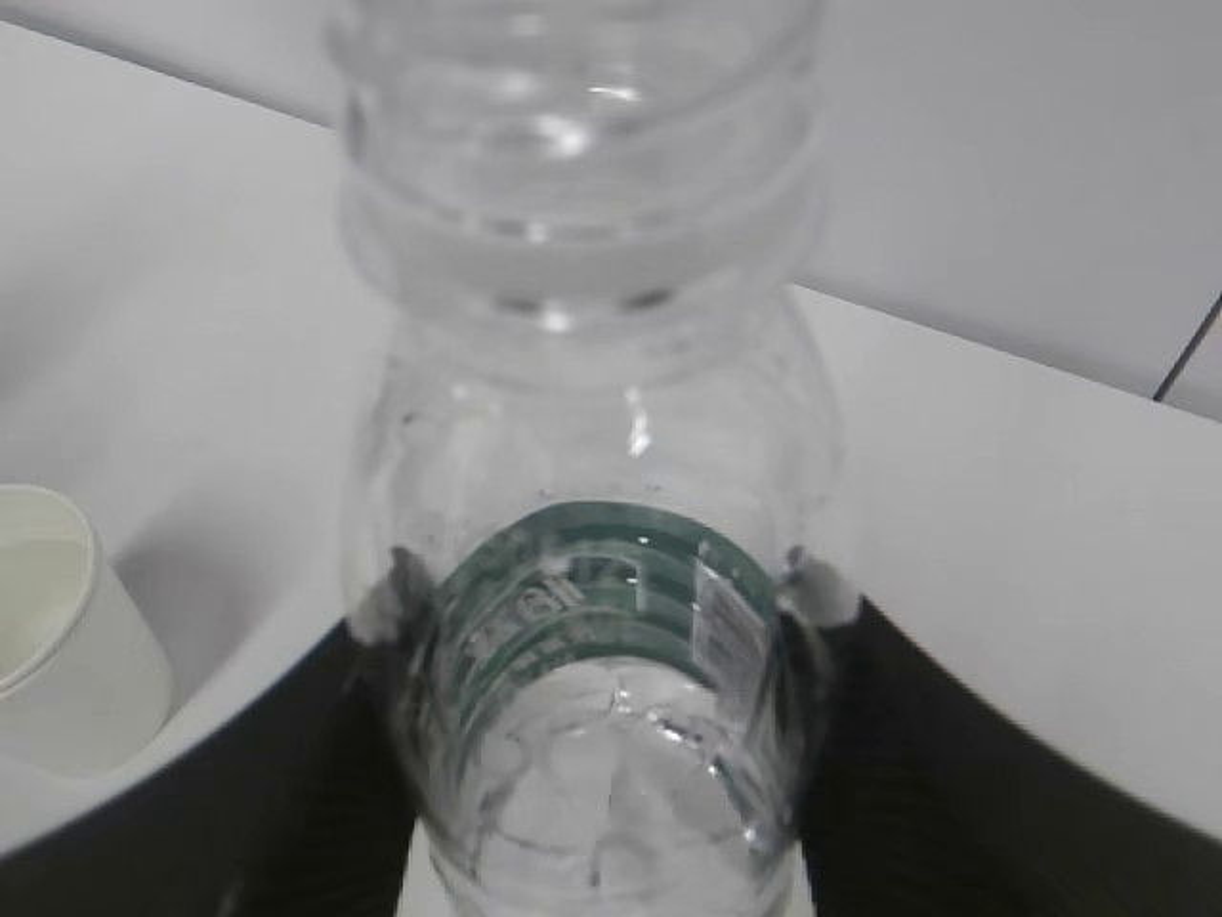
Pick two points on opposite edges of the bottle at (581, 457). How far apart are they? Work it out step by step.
True size ~ 20.7 cm
Edge pixels: (356, 464), (841, 450)
Size in the image = sqrt((841 - 356)**2 + (464 - 450)**2) = 485 px
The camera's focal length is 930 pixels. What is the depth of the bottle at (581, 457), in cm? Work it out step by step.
Depth = focal length * true size / size in the image = 930 * 20.7 / 485 = 39.7 cm
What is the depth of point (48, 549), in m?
0.294
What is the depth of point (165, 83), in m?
0.601
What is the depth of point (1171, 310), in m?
0.397
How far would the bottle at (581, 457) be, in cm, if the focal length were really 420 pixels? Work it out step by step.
Depth = focal length * true size / size in the image = 420 * 20.7 / 485 = 17.9 cm
